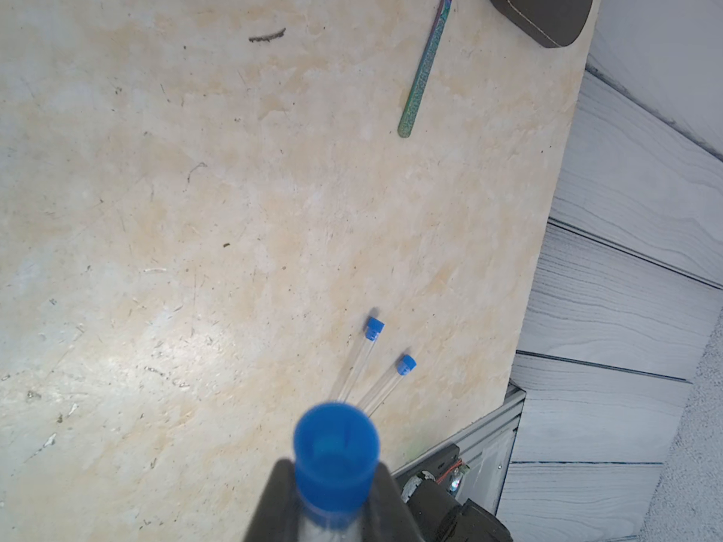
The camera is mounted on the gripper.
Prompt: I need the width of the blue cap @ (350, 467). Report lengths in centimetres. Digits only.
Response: 1.5

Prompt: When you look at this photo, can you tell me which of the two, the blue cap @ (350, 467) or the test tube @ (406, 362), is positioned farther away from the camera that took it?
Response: test tube

